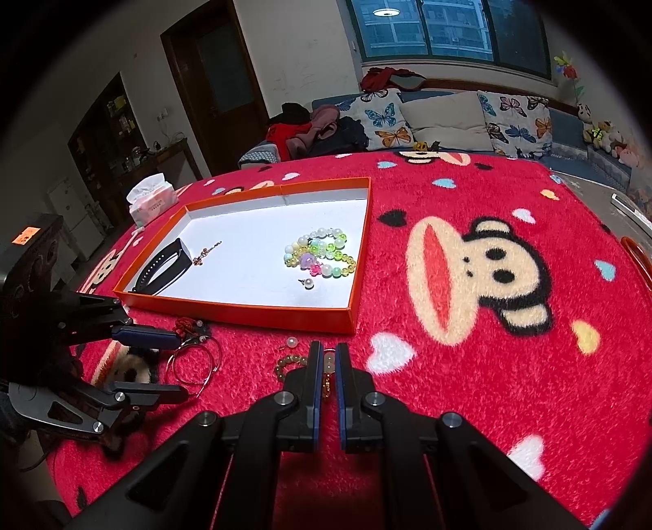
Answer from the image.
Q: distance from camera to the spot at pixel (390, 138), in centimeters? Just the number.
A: 136.0
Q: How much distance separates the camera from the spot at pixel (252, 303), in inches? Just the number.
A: 8.3
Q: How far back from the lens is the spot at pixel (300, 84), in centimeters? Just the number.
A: 152.8
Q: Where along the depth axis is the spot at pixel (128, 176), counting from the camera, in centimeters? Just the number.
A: 160.9
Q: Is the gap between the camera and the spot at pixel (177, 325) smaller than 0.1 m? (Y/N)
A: N
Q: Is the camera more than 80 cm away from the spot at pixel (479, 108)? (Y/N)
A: Y
